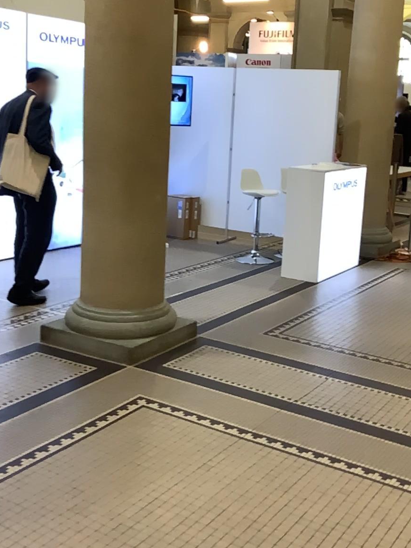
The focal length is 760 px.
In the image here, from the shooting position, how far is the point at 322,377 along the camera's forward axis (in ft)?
14.5

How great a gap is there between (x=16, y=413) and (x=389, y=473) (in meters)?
1.79

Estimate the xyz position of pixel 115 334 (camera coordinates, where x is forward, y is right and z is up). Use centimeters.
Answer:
(461, -53, -36)

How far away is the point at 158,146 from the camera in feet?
14.9

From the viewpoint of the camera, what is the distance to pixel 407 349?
16.3 feet

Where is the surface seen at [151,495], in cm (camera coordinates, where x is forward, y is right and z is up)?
(310, -21, -88)

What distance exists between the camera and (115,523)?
9.48 feet

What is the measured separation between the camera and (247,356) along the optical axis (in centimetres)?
473

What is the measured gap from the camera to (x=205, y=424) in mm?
3771

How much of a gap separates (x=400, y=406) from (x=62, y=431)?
176cm

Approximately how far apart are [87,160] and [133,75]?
22.5 inches

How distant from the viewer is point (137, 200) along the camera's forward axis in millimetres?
4562

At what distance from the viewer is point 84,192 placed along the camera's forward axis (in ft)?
14.9

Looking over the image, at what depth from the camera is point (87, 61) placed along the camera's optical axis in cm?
433

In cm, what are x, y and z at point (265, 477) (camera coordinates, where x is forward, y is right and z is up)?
(327, 26, -86)
